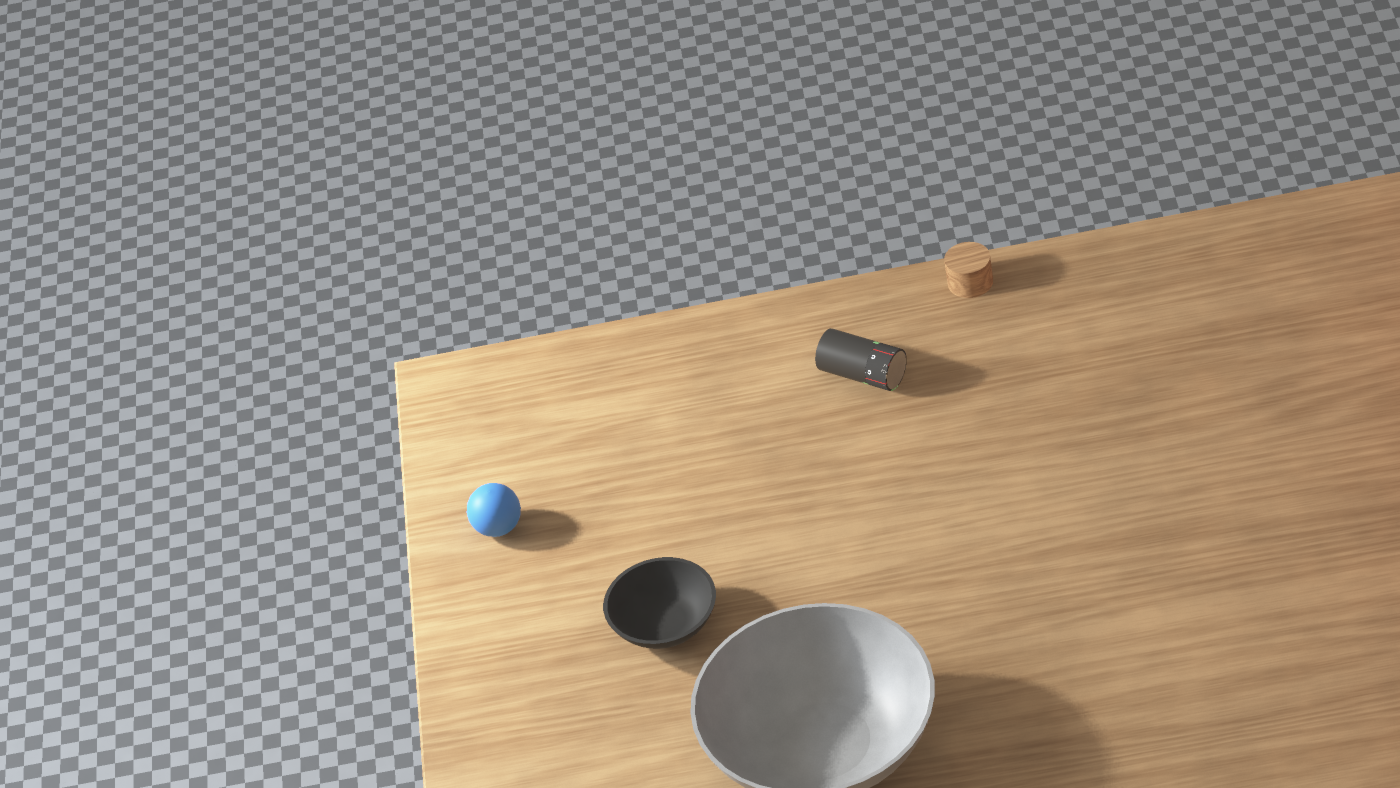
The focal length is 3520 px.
The camera is separated from the spot at 1242,651 by 2.42 metres.
From the viewpoint of this photo, the ball at 493,509 is 2.58 metres away.
The battery at 860,359 is at a depth of 2.64 metres.
The distance between the lens and the bowl at 813,699 is 2.44 metres.
Comparing the spot at 301,686 and the cylinder at 968,269, the more distant object is the spot at 301,686.
The distance of the ball at 493,509 from the bowl at 813,699 is about 0.29 metres.
Along the camera's viewing axis, the spot at 642,603 is 2.53 metres out.
